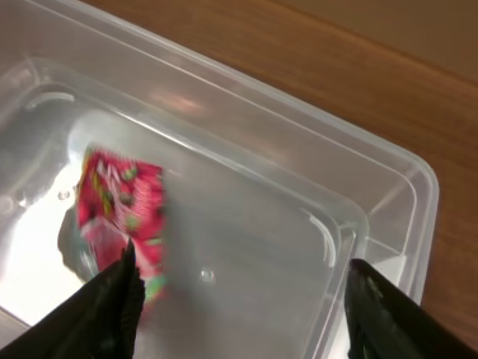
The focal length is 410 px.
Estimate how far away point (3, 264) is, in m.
0.284
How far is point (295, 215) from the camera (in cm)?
31.7
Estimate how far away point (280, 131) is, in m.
0.270
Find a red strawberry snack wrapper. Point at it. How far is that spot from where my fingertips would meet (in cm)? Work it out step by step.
Where the fingertips would meet: pixel (239, 281), depth ≈ 9.5 cm
Red strawberry snack wrapper: pixel (120, 199), depth ≈ 29.3 cm
Forward = object depth − fingertip depth = 29.3 − 9.5 = 19.8 cm
Right of the fingertips ≈ -8.7 cm
Down from the fingertips ≈ 1.2 cm
Total distance = √(forward² + right² + down²) = √(19.8² + (-8.7)² + 1.2²) = 21.7 cm
